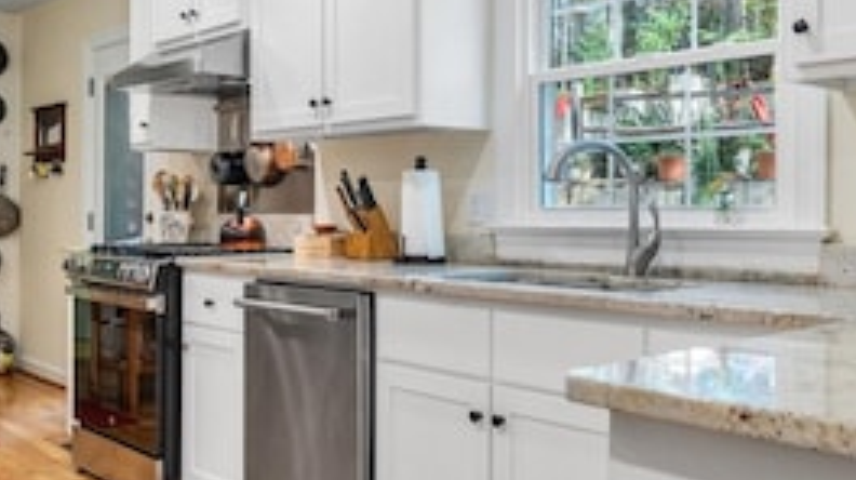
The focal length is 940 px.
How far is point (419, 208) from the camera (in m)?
3.164
